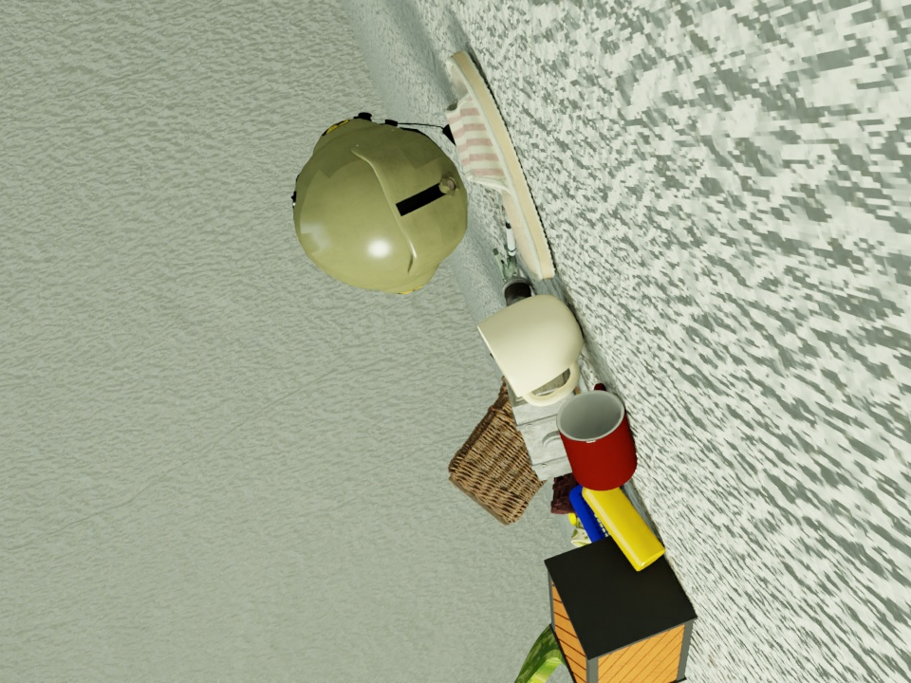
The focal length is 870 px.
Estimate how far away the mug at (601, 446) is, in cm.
94.5
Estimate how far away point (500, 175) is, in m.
0.93
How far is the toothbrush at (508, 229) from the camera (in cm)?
113.9
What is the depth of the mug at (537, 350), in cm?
97.5
